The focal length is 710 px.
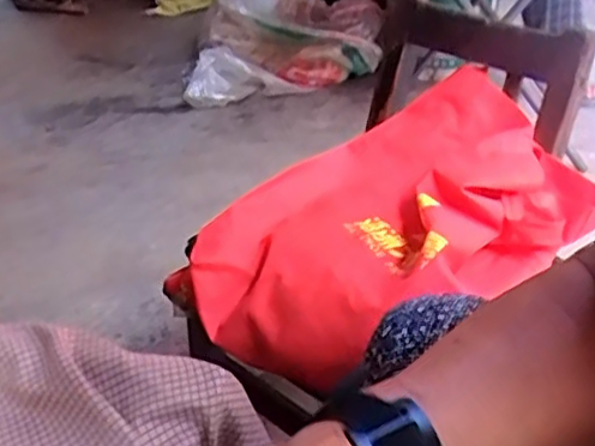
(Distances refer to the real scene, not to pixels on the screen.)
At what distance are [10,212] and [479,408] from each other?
1180mm

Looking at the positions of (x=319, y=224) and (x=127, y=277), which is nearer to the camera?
(x=319, y=224)

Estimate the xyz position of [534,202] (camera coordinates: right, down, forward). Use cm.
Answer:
(20.9, -1.9, 63.9)

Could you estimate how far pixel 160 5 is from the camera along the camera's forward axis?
1.853m

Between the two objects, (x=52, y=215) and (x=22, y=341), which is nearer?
(x=22, y=341)

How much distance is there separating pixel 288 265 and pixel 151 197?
72.5 cm

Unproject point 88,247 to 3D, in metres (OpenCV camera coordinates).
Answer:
(-0.352, 0.041, 1.181)

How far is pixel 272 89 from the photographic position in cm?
156.8

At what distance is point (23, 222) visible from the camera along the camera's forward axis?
4.210 feet

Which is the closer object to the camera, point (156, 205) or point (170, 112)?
point (156, 205)

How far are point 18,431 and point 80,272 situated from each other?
722 millimetres

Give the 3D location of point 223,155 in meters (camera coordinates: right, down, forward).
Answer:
(-0.145, -0.133, 1.397)

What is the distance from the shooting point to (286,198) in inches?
27.60

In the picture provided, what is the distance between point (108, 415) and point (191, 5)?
164.8cm

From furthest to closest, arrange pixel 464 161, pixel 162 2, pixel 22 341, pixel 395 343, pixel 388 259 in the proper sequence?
pixel 162 2 → pixel 464 161 → pixel 388 259 → pixel 22 341 → pixel 395 343

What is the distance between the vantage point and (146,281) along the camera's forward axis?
3.695 feet

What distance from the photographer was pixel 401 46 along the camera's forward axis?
0.777 meters

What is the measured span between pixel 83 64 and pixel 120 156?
44.8 centimetres

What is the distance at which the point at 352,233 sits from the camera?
628 millimetres

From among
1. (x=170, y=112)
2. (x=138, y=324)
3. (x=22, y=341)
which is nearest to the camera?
(x=22, y=341)

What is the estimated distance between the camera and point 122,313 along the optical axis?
3.483 ft

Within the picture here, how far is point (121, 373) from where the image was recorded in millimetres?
448

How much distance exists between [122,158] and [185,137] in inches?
5.52
